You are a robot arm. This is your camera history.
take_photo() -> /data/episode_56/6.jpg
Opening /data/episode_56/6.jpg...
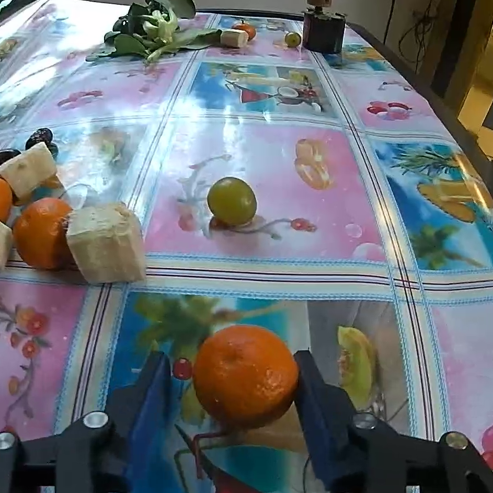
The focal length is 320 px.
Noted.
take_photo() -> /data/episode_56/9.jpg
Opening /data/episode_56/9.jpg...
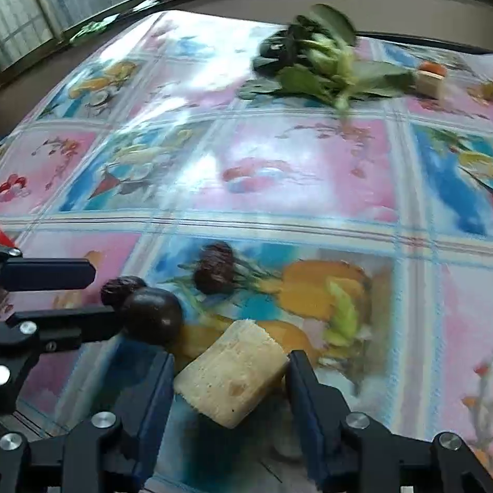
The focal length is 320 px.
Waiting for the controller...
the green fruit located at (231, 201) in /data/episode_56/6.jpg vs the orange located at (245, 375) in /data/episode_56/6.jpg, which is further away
green fruit
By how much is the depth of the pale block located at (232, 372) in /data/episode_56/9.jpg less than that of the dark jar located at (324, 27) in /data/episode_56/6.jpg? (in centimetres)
20.6
